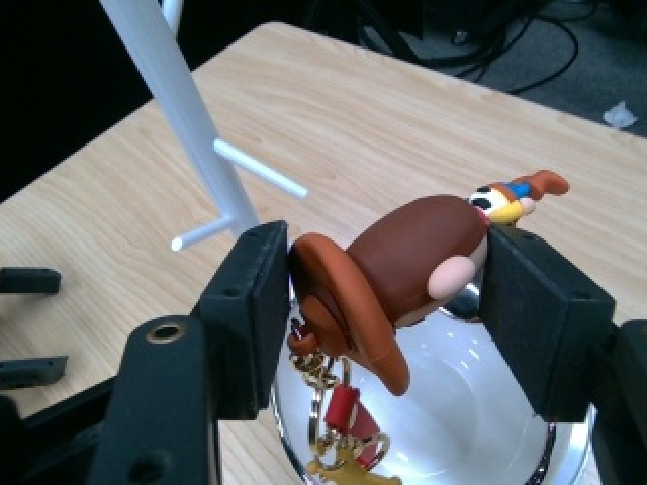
Distance of the spot at pixel (633, 459) relative to the brown figure keychain seen at (399, 273), in cm? Best guess: 4.9 centimetres.
Give the pixel coordinates of a silver bowl. (490, 425)
Give the pixel coordinates of a white peg stand. (180, 100)
